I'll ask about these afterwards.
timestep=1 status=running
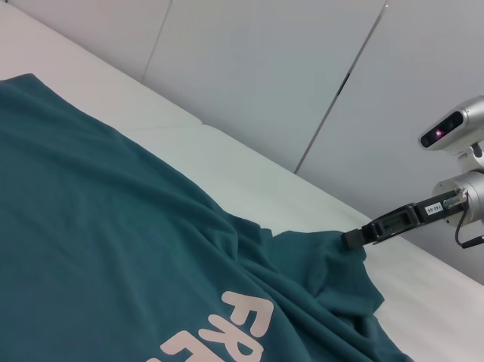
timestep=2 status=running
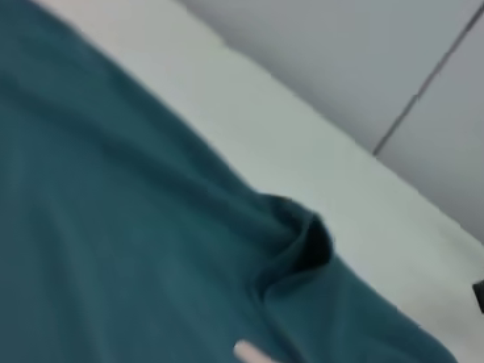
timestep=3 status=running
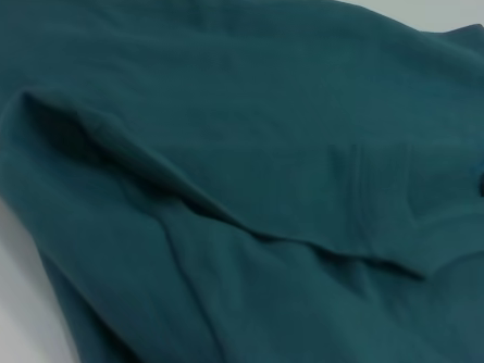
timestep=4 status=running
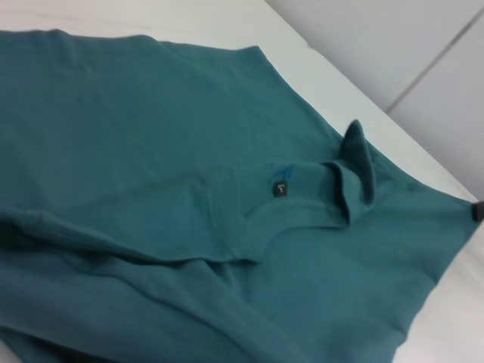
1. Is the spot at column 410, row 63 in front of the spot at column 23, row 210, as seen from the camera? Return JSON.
{"estimate": false}
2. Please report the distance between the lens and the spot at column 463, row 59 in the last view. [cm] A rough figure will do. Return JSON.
{"estimate_cm": 83}
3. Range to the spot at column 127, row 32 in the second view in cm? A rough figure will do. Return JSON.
{"estimate_cm": 73}
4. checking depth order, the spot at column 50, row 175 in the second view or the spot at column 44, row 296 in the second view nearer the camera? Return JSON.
{"estimate": "spot at column 44, row 296 in the second view"}
